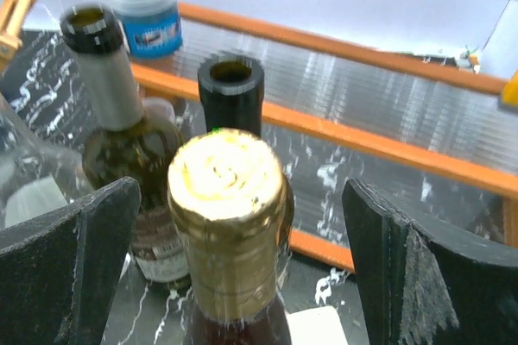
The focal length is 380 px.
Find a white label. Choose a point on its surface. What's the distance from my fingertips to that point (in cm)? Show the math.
Where the fingertips would meet: pixel (241, 186), depth ≈ 14.9 cm
White label: pixel (38, 198), depth ≈ 27.7 cm
Ahead = object depth − fingertip depth = 27.7 − 14.9 = 12.8 cm
Right of the fingertips ≈ -15.9 cm
Down from the fingertips ≈ 2.5 cm
Total distance = √(ahead² + right² + down²) = √(12.8² + (-15.9)² + 2.5²) = 20.6 cm
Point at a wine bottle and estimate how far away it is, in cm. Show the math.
Pixel: (135, 142)
Opposite edges: (83, 155), (183, 138)
Span in the image = √((183 − 83)² + (155 − 138)²) = 101 px
Real span ≈ 6.9 cm
Distance = focal length × real span ÷ span in the image = 380 × 6.9 ÷ 101 = 26.0 cm
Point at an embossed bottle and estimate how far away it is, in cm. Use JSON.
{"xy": [231, 75], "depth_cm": 17.2}
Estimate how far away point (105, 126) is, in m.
0.23
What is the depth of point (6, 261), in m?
0.07
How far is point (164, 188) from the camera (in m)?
0.26
